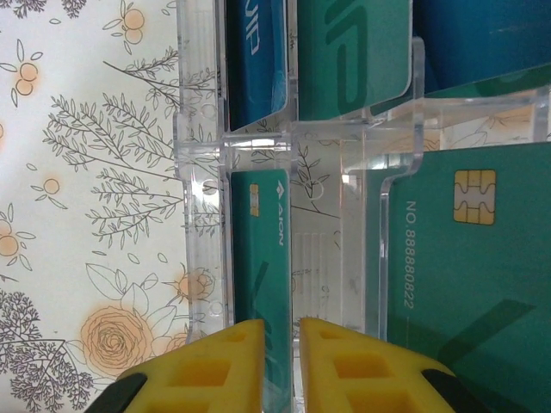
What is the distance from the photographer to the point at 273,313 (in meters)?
0.105

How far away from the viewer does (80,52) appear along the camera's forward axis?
166mm

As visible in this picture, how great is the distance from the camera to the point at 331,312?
0.166m

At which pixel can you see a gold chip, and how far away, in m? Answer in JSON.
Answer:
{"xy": [475, 198], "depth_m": 0.067}

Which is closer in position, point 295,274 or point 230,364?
point 230,364

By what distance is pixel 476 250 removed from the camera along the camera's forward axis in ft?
0.221

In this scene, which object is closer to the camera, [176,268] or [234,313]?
[234,313]

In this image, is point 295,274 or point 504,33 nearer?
point 504,33

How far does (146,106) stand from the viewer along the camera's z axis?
0.544 feet

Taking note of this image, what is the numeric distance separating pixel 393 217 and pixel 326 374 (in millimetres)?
41

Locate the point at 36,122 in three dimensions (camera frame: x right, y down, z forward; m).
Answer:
(-0.125, -0.043, 0.172)

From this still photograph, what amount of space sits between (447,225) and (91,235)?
169 mm

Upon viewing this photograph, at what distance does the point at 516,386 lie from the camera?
0.063 m

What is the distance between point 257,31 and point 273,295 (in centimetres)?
8.1

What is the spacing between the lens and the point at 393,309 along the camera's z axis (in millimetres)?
86

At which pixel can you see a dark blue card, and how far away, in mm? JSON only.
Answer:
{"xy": [259, 60], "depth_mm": 102}

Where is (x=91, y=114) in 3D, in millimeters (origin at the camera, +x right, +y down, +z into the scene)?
(-94, -47, 169)

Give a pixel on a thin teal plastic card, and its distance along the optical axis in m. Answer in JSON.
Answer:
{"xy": [263, 249], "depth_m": 0.108}

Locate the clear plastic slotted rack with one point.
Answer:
[202, 172]

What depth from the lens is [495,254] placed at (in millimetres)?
65

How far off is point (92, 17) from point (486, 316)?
20.1 centimetres
